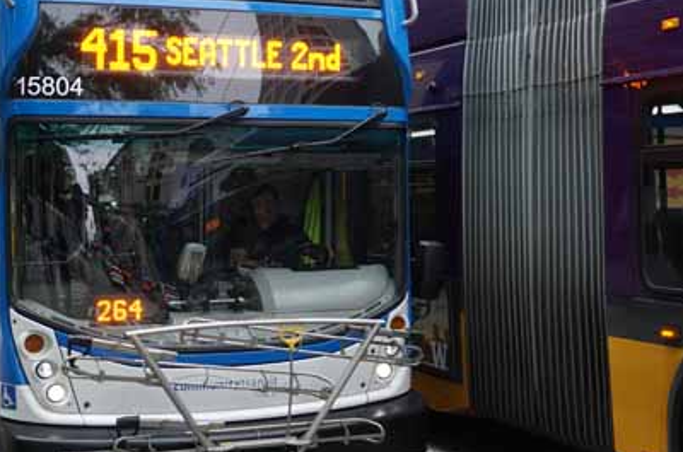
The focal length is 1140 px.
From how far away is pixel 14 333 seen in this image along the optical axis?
609 cm

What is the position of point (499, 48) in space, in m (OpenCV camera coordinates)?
(1.07, -1.21, 7.81)

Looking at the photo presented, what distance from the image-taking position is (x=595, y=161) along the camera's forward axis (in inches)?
267

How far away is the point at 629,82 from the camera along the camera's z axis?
21.3 feet

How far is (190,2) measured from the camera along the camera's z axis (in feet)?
21.2

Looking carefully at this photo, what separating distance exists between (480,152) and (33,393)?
352 cm

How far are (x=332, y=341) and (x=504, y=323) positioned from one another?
1.57 metres

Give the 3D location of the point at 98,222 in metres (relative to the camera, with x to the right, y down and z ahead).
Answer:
(-1.33, -0.02, 6.19)

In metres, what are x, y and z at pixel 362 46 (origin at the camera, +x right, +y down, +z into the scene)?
(0.13, -1.09, 6.91)

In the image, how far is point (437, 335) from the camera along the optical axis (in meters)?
8.57

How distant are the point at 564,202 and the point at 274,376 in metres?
2.09

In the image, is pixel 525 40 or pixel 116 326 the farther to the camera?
pixel 525 40

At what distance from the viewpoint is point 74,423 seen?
6.09m

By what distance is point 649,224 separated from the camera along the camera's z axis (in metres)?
6.41

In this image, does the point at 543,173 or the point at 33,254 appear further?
the point at 543,173

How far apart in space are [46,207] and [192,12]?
4.56 ft

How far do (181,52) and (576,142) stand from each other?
95.4 inches

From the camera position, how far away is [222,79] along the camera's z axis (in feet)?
21.3

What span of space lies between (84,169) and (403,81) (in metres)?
2.07

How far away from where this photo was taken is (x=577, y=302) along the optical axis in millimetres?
6983
